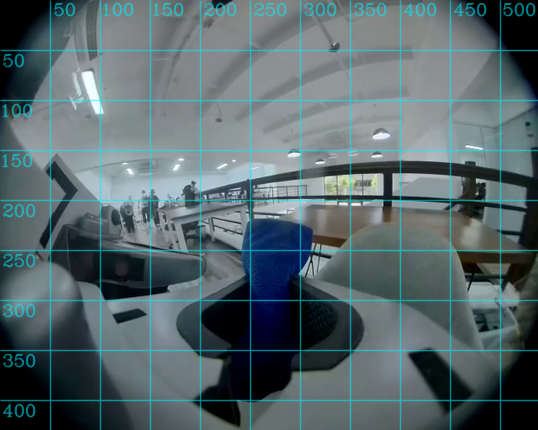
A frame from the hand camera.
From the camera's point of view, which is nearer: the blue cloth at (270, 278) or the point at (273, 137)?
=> The blue cloth at (270, 278).
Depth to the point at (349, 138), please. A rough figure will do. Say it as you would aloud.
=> Four hundred eighteen centimetres.
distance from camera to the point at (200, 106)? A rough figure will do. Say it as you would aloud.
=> Two hundred fifty-seven centimetres.
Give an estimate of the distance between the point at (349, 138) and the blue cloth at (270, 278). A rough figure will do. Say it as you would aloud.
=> Six hundred nine centimetres.
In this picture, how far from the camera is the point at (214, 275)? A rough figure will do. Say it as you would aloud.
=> One hundred thirty centimetres.
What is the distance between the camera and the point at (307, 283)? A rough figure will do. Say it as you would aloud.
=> Nine centimetres.
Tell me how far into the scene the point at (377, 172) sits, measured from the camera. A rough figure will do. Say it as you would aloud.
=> Sixty-six centimetres.
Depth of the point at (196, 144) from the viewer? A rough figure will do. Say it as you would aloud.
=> Three hundred fifteen centimetres.
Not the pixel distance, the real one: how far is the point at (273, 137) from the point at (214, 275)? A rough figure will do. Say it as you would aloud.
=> Five hundred forty-seven centimetres.
